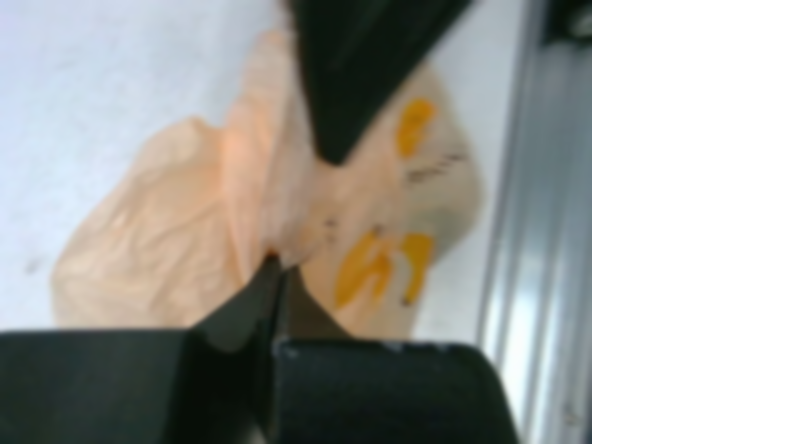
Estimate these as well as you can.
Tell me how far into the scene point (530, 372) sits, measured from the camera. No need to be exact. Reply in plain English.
From where the picture was taken, point (530, 372) is about 313mm away.
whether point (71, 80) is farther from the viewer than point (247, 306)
Yes.
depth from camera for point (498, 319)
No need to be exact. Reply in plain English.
Looking through the camera, point (498, 319) is about 319mm away.
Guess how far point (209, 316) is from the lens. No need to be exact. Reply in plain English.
The estimated depth of point (209, 316) from the camera is 87mm.
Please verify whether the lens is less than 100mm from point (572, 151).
No.
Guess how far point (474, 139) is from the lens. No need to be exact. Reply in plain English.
The depth of point (474, 139) is 333mm.
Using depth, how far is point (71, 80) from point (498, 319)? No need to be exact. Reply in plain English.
The segment joining point (71, 80) and point (498, 319) has a length of 483mm.
